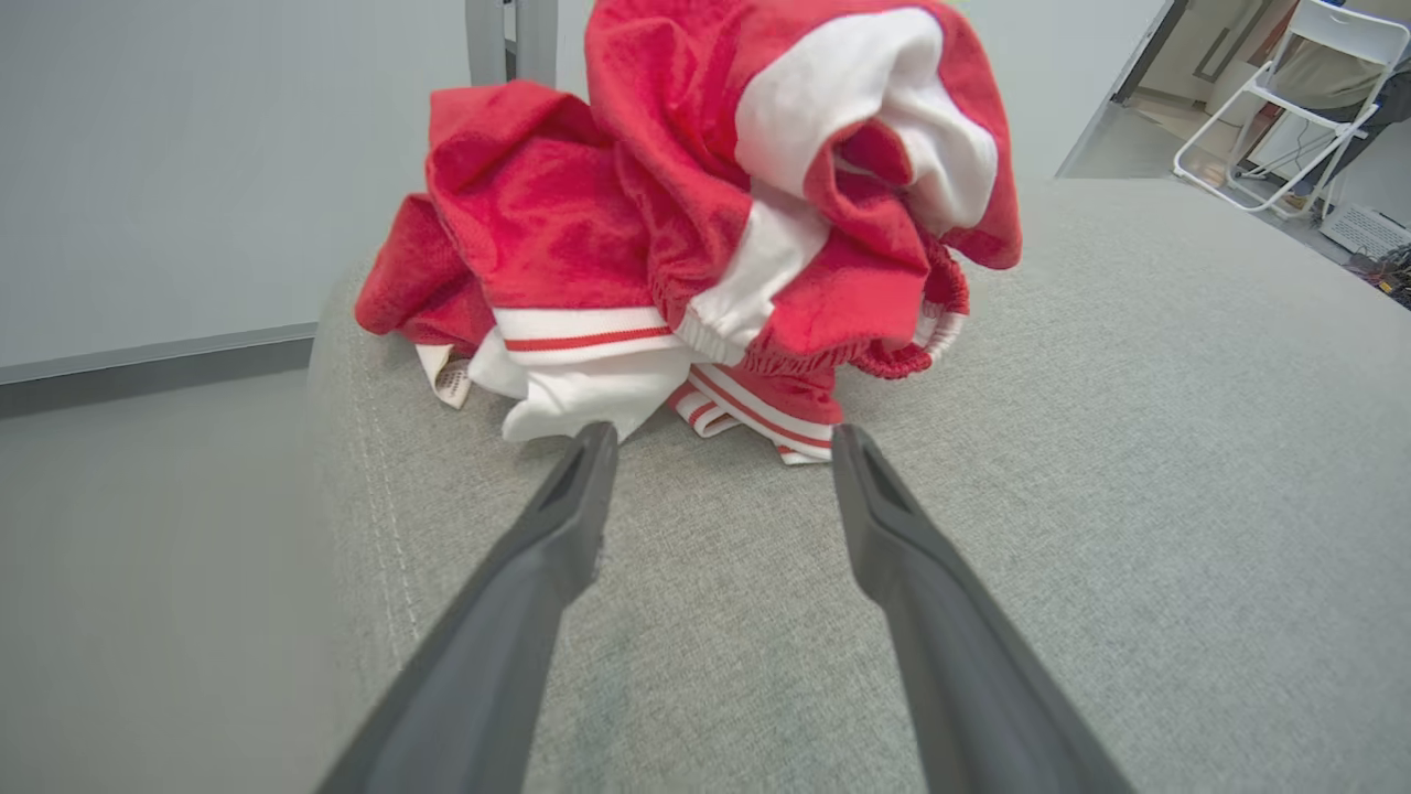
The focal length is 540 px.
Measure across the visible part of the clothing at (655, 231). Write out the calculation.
Physical size ~ 21.9 cm
Edges: (391, 231), (1020, 231)
Size in the image = 1020 - 391 = 629 px
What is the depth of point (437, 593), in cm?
17.6
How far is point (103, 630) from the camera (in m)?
0.408
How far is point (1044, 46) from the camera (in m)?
0.775
